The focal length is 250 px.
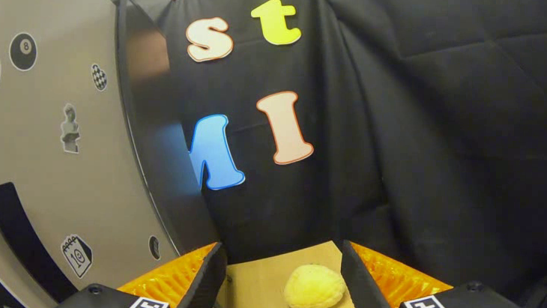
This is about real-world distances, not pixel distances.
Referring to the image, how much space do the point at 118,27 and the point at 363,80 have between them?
0.79m

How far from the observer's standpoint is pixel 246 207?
2.924 feet

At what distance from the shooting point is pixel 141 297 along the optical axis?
6.9cm

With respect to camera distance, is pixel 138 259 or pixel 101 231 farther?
pixel 138 259

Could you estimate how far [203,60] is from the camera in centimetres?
84.5

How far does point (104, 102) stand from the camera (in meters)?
0.28

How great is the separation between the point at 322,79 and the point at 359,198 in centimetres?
55.9

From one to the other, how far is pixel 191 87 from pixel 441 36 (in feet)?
2.96

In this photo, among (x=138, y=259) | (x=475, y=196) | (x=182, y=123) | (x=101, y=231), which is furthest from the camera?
(x=182, y=123)

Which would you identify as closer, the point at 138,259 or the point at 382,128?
the point at 138,259

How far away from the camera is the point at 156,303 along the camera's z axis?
0.221 feet

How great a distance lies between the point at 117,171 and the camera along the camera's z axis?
29.0 cm

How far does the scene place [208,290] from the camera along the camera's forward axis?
10.5 centimetres

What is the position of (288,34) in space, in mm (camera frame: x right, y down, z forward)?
(59, -580, 915)

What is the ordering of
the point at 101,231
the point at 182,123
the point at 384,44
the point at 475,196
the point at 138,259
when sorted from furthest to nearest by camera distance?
the point at 182,123, the point at 384,44, the point at 475,196, the point at 138,259, the point at 101,231

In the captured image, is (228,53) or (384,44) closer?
(384,44)

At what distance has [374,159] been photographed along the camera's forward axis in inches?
33.39

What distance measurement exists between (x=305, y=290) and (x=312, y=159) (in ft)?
1.83

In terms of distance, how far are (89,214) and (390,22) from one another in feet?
3.16

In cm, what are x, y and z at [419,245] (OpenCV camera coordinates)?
(51.5, 37.3, 68.1)

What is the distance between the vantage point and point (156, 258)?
0.32 m

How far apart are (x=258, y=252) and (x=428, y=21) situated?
115.9 cm

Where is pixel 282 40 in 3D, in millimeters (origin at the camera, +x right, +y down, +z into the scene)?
(33, -546, 911)
